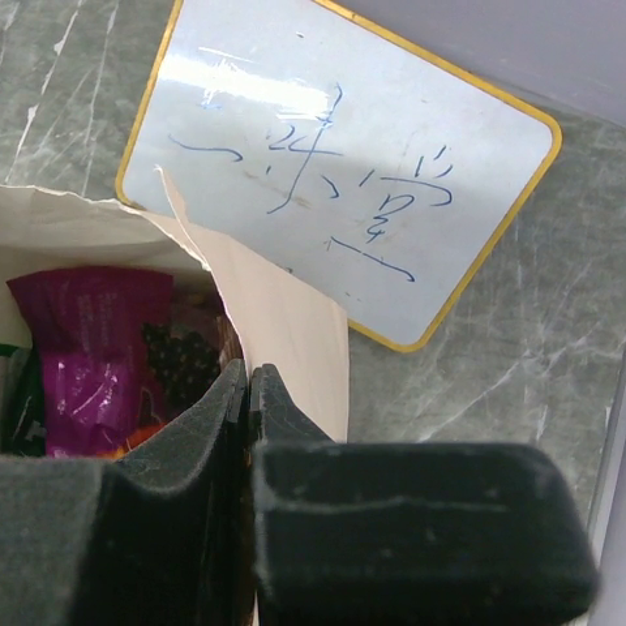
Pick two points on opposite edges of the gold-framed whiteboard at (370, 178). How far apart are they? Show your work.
Real size ~ 30.0 cm
Edges: (154, 63), (493, 244)
Size in pixels = sqrt((493 - 154)**2 + (244 - 63)**2) = 384 px
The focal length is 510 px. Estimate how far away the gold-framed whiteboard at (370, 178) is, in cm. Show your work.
Depth = focal length * real size / size in pixels = 510 * 30.0 / 384 = 39.8 cm
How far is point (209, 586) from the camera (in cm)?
6.7
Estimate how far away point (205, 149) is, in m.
0.416
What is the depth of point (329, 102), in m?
0.383
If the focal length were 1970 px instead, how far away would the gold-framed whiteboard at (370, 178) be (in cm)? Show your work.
Depth = focal length * real size / size in pixels = 1970 * 30.0 / 384 = 153.9 cm
